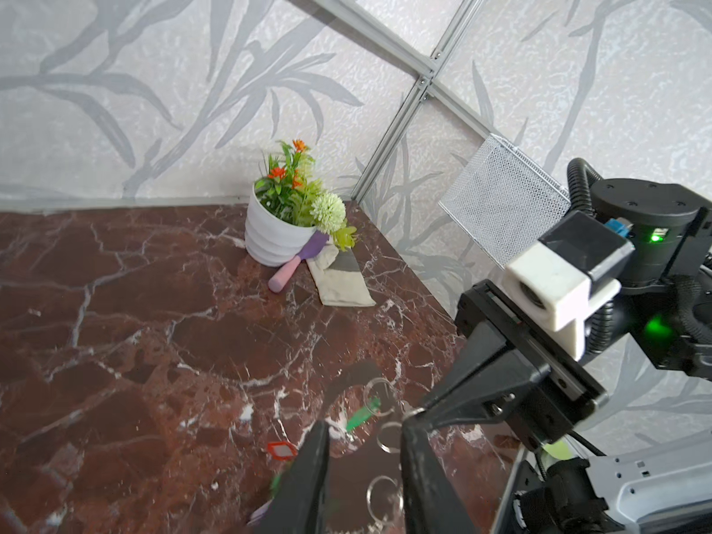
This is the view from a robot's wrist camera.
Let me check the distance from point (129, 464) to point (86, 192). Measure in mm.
402 millimetres.

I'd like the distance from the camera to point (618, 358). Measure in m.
0.631 metres.

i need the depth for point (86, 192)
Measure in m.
0.491 metres.

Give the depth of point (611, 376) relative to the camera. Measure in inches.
25.4 inches.

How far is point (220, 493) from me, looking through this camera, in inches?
12.9 inches.

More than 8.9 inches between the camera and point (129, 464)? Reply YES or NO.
YES.

